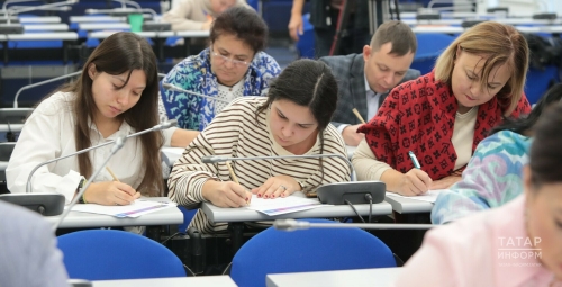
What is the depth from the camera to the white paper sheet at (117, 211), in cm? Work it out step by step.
Edges: (72, 210), (174, 202)
Physical size across the view ≈ 29.5 cm
Size in pixels = √((174 − 72)² + (210 − 202)²) = 102 px
Focal length ≈ 800 px
Depth = focal length × physical size ÷ size in pixels = 800 × 29.5 ÷ 102 = 231.4 cm
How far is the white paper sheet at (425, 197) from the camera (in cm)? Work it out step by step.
Edges: (385, 192), (445, 189)
Physical size across the view ≈ 19.1 cm
Size in pixels = √((445 − 385)² + (192 − 189)²) = 60 px
Depth = focal length × physical size ÷ size in pixels = 800 × 19.1 ÷ 60 = 254.7 cm
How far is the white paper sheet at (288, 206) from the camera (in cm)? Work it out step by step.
Edges: (249, 203), (320, 204)
Physical size across the view ≈ 21.2 cm
Size in pixels = √((320 − 249)² + (204 − 203)²) = 71 px
Depth = focal length × physical size ÷ size in pixels = 800 × 21.2 ÷ 71 = 238.9 cm
